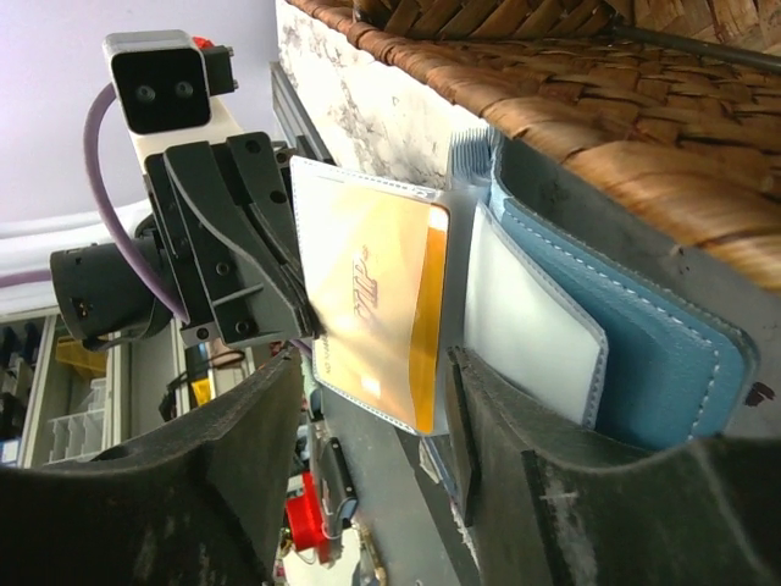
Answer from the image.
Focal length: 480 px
* **measured fingertip distance to the gold credit card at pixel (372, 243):** 4 cm.
